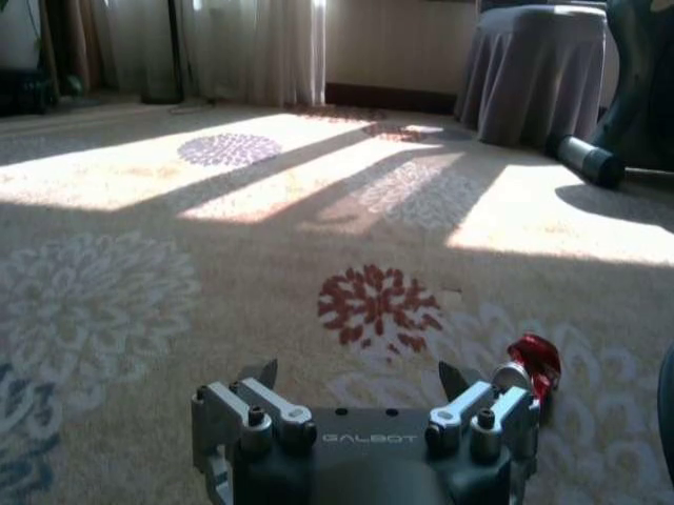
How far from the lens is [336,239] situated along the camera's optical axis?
0.745 meters

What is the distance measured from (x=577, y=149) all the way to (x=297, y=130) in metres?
1.094

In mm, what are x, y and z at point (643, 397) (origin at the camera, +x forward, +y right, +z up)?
(456, 406, -141)

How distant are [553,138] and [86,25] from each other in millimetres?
2394

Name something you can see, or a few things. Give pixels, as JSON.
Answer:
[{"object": "small red scrap", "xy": [532, 363]}]

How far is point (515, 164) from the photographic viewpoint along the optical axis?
1289mm

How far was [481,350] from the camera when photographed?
0.507 metres

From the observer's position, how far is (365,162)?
1190 mm

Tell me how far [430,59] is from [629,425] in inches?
72.81

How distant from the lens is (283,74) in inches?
73.68

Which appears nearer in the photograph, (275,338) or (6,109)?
(275,338)

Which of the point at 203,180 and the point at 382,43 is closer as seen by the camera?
the point at 203,180

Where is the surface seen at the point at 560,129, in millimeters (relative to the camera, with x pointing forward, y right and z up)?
(1497, 966, 421)

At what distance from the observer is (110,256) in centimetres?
64.3

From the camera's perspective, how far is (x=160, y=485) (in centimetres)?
33.6

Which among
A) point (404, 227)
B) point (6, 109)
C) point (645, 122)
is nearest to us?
point (404, 227)

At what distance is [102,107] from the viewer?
1.592 m

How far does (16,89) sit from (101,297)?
136.6 cm
